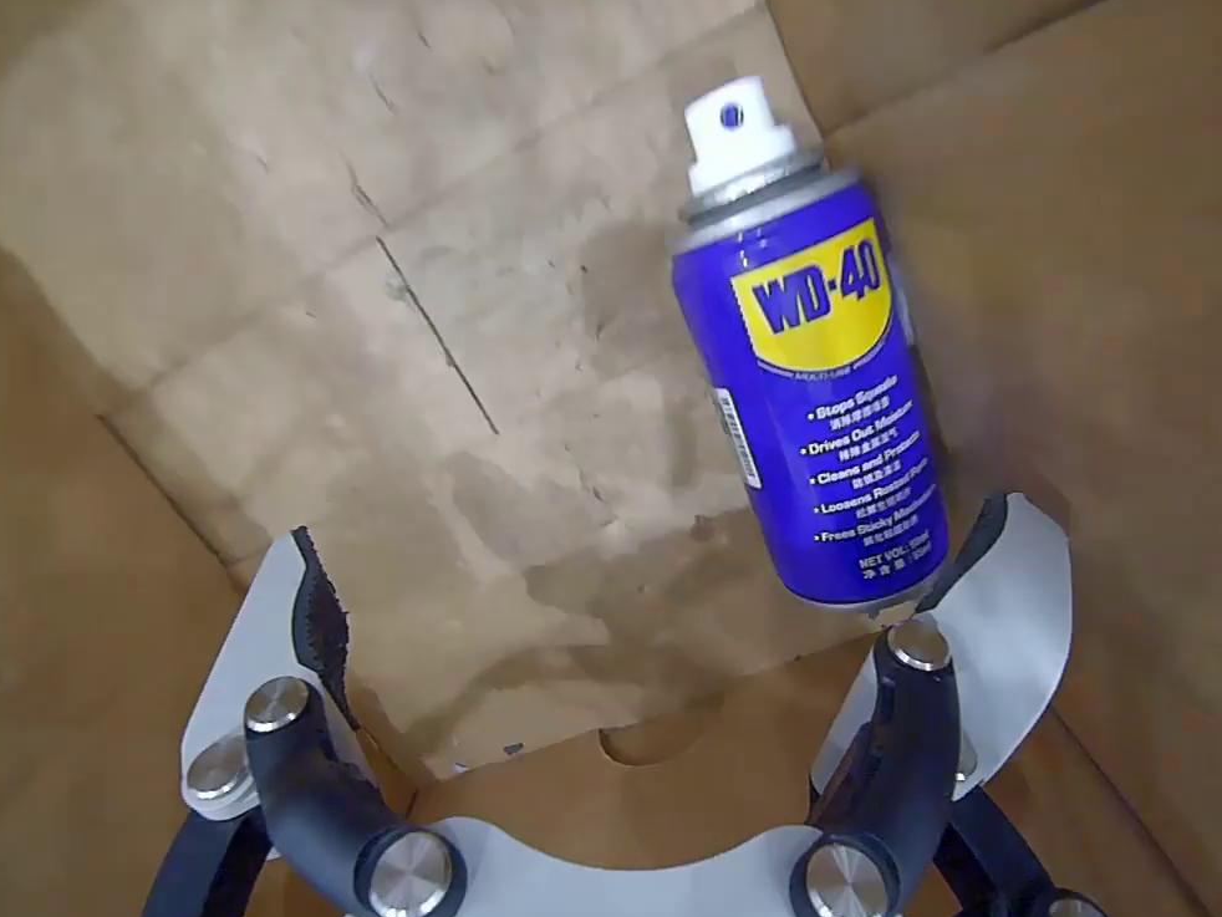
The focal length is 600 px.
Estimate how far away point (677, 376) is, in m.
0.17
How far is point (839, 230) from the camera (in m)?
0.11
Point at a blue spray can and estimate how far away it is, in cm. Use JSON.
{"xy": [816, 383], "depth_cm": 12.0}
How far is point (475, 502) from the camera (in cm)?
18.7
